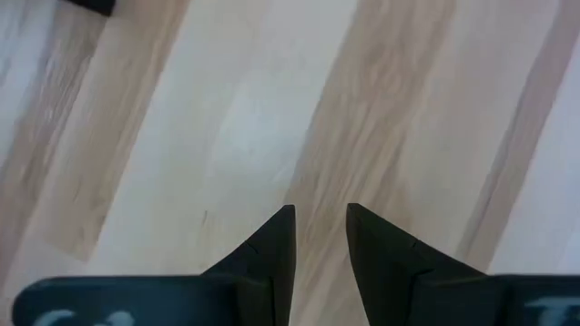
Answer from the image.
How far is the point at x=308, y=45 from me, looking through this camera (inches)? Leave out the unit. 6.0
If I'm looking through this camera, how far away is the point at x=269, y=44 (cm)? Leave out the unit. 15.6
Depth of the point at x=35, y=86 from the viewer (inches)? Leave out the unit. 6.8
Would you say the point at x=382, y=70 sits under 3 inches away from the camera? No
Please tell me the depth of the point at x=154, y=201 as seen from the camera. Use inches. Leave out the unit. 6.4
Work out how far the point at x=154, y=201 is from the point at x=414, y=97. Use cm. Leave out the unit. 14.7
